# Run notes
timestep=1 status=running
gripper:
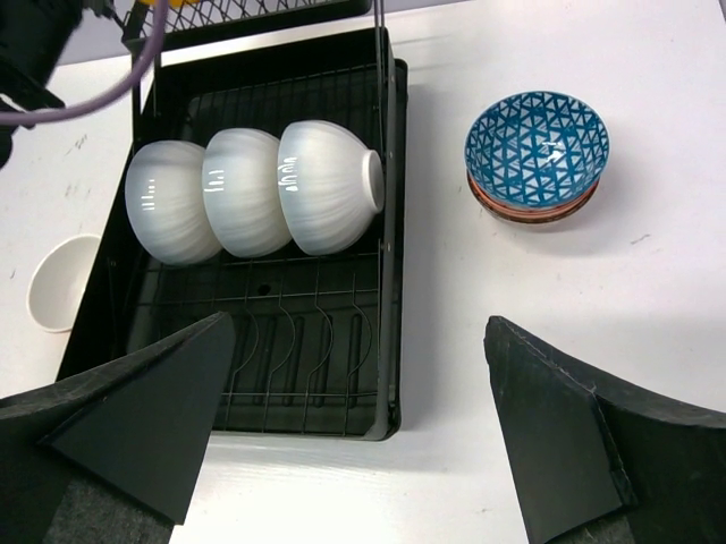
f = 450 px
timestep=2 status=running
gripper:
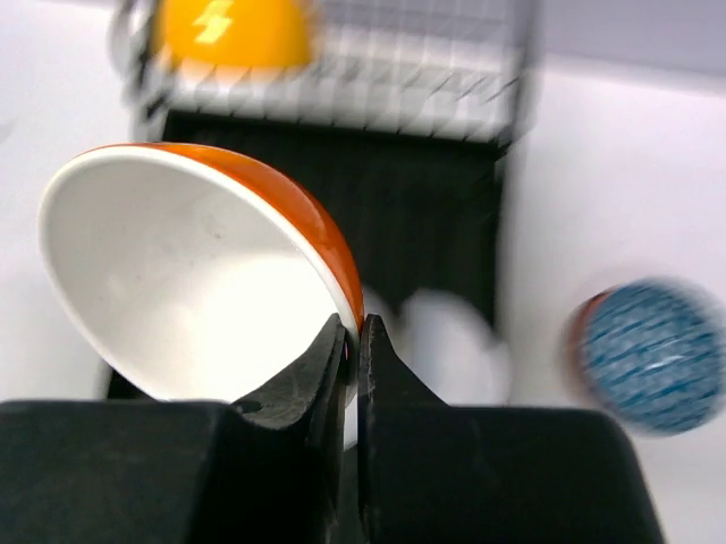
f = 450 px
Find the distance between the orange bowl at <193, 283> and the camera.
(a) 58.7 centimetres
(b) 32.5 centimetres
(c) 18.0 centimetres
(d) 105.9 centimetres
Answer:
c
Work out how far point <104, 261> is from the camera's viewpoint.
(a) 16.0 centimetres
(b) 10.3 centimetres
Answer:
a
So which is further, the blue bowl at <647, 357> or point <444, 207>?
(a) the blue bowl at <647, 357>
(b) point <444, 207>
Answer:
b
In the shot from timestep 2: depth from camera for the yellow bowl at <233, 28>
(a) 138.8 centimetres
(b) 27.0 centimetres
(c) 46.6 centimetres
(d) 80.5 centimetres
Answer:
b
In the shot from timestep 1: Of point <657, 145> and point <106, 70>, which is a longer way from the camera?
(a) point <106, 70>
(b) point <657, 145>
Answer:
a
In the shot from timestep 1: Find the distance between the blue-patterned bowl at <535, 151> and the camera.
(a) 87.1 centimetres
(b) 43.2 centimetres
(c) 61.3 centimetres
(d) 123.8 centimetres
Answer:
b
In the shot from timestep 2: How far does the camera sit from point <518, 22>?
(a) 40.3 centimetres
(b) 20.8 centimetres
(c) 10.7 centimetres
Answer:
a
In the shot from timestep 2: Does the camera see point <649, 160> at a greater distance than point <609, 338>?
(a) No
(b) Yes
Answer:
b
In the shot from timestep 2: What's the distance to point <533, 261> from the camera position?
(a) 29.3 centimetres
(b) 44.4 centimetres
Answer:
b
